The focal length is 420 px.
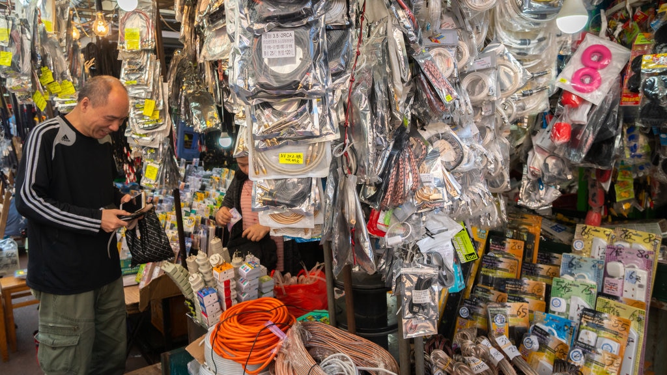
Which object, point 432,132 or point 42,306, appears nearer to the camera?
point 432,132

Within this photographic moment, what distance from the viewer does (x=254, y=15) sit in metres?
1.26

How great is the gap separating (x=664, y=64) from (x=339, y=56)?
1788 mm

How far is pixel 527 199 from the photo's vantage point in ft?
8.50

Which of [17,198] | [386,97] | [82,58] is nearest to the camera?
[386,97]

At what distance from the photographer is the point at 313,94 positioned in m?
1.27

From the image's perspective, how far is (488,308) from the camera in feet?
6.97

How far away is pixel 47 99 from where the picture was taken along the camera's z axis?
3229mm

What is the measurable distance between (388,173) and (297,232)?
376 millimetres

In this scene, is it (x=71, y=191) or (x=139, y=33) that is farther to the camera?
(x=139, y=33)

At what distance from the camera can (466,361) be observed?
5.92 feet

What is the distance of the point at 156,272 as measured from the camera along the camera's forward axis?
3.16m

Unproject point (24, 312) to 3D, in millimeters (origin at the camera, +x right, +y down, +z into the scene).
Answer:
(-3228, 1310, 4438)

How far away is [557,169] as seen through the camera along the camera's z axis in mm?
2494

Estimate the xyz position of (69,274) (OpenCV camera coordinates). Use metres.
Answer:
(-1.31, 0.43, 2.11)

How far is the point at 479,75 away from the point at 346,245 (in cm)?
92

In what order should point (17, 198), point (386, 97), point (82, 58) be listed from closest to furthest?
point (386, 97)
point (17, 198)
point (82, 58)

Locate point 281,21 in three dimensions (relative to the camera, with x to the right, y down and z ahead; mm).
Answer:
(-153, -489, 1252)

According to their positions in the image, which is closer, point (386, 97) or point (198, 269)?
point (386, 97)

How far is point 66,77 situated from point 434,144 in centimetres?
299

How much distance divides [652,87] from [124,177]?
456cm

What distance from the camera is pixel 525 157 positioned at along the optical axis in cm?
266

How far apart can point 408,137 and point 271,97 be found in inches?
18.2
